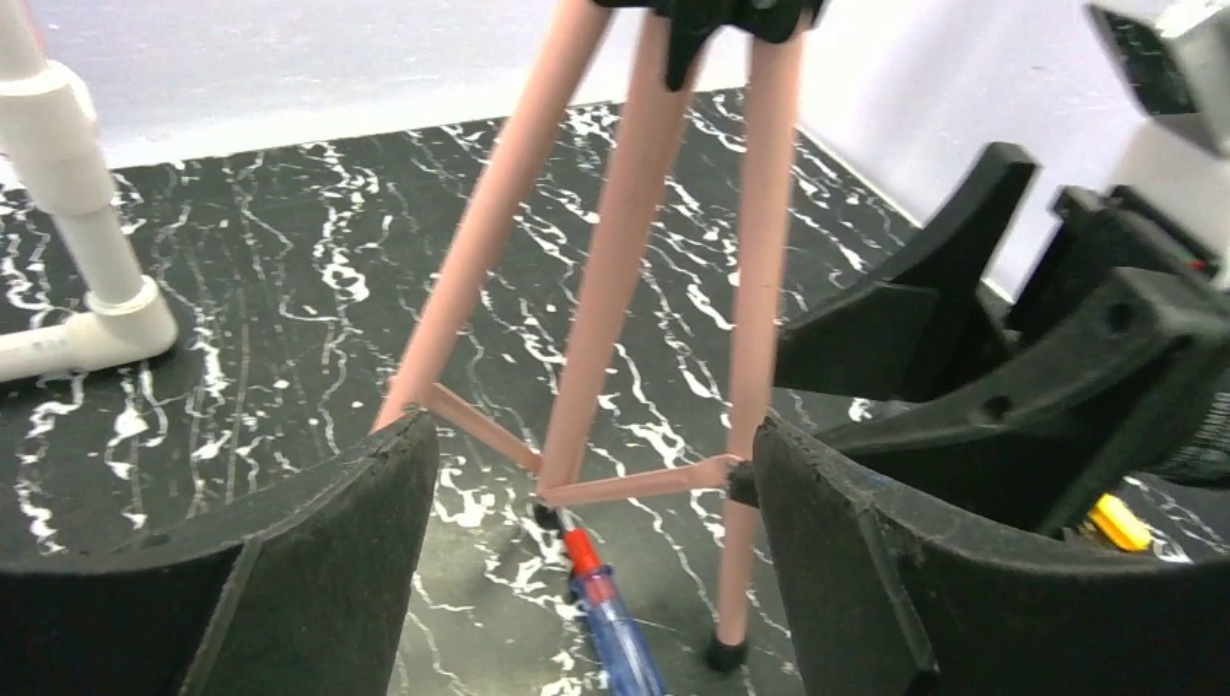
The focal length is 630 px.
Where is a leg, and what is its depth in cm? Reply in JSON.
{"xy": [505, 195], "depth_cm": 17.3}
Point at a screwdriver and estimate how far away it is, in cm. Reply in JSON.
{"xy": [599, 595], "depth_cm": 32.0}
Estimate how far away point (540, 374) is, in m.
0.43
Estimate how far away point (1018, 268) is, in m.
0.62
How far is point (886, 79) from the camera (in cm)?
68.3
